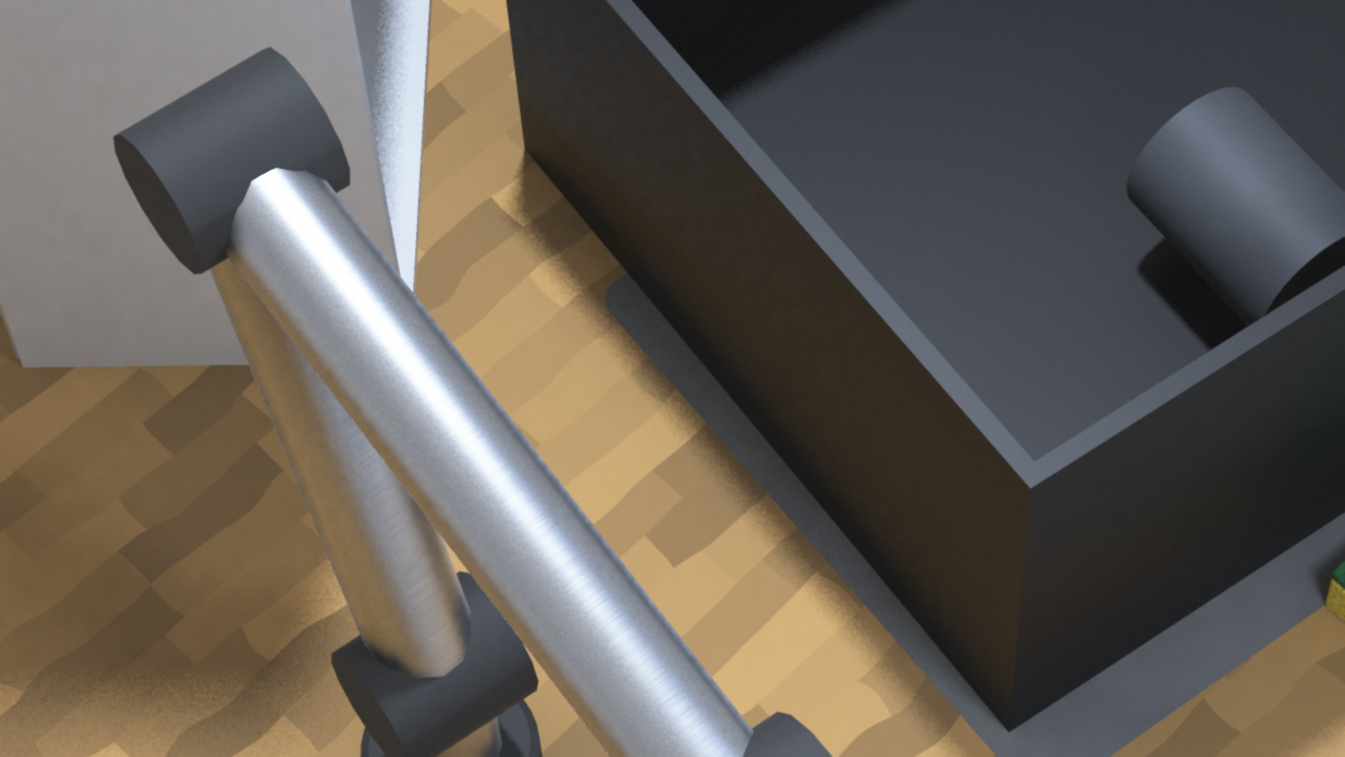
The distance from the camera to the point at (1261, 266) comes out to 169 cm.
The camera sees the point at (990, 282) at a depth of 179 cm.
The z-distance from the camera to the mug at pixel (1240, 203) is 170 cm.
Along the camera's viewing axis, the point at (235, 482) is 175 cm out.
